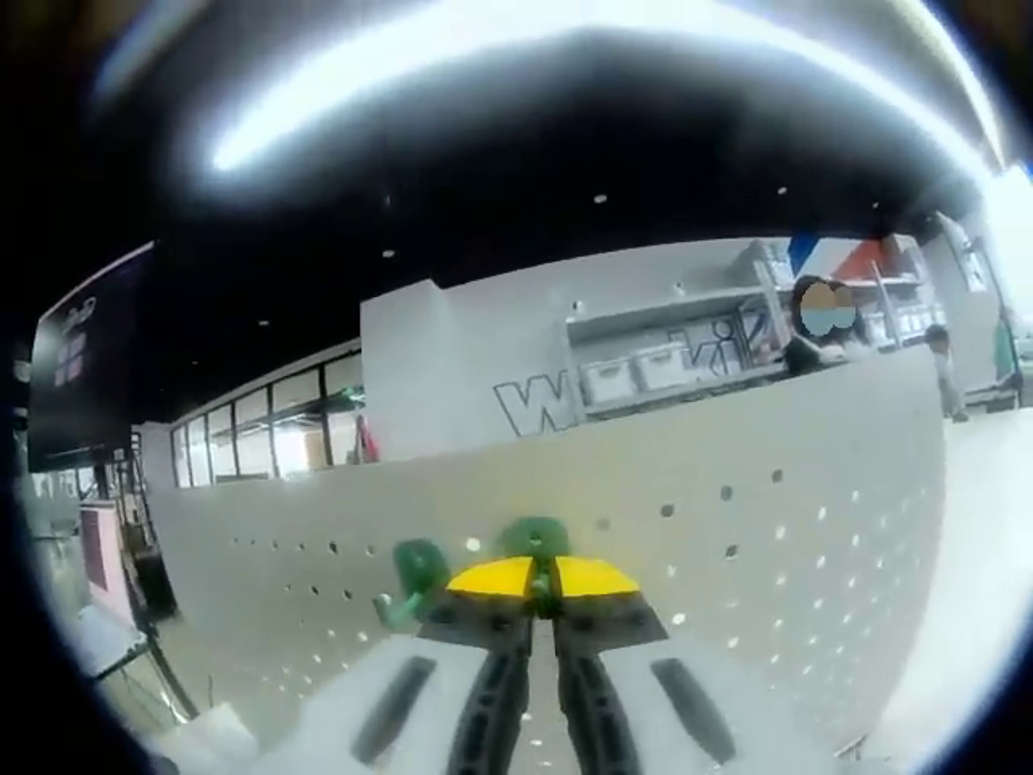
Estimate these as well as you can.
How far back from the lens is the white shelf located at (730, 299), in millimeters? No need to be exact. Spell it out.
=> two thousand ninety-two millimetres
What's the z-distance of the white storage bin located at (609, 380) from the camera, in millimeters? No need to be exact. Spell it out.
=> two thousand seventeen millimetres
